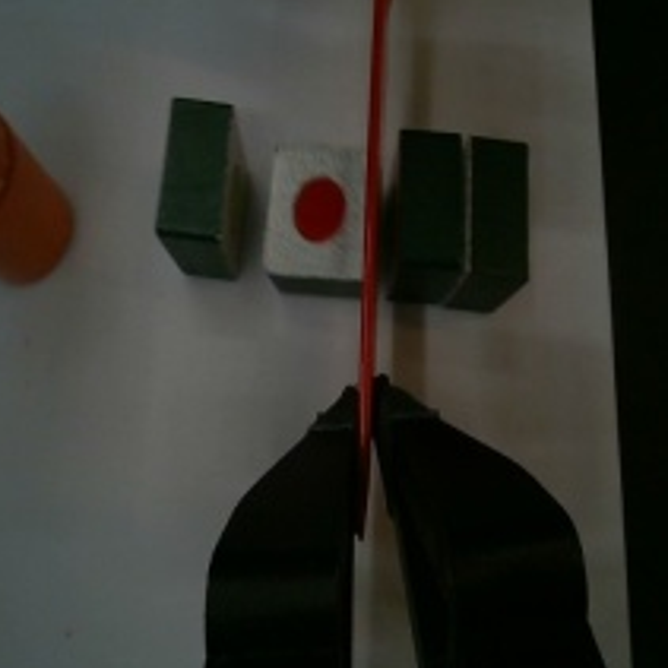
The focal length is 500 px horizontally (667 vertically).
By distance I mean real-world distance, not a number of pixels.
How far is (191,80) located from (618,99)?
0.189 meters

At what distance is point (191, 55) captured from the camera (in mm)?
217

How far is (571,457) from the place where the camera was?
19.2 centimetres

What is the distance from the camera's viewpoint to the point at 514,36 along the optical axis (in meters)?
0.218

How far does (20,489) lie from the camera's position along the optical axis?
0.630 feet

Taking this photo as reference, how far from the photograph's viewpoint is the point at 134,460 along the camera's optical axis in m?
0.192

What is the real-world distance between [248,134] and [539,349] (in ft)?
0.453

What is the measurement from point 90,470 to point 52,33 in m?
0.143

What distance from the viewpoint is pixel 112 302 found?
20.2 cm

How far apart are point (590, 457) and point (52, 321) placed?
0.218m

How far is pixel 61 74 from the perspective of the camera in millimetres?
216

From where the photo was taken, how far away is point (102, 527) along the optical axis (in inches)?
7.42

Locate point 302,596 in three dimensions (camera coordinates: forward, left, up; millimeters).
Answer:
(71, 4, -28)

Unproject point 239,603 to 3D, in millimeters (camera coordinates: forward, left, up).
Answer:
(71, 13, -29)
